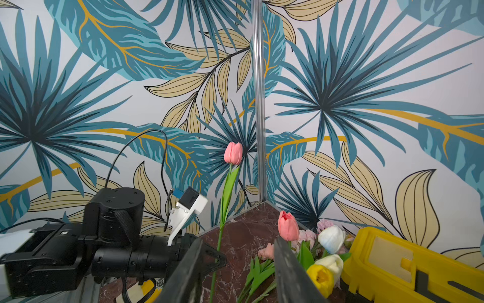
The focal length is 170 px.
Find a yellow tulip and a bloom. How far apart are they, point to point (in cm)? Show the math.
Yellow tulip: pixel (320, 275), depth ≈ 21.9 cm
Bloom: pixel (232, 156), depth ≈ 33.0 cm
Offset across the image ≈ 18.1 cm
Depth offset = 33.0 - 21.9 = 11.1 cm
Distance = √(offset across the image² + depth offset²) = √(18.1² + 11.1²) = 21.2 cm
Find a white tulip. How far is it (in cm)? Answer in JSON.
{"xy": [331, 262], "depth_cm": 24.3}
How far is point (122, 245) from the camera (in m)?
0.26
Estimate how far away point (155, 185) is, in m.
0.64
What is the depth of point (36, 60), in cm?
42.2
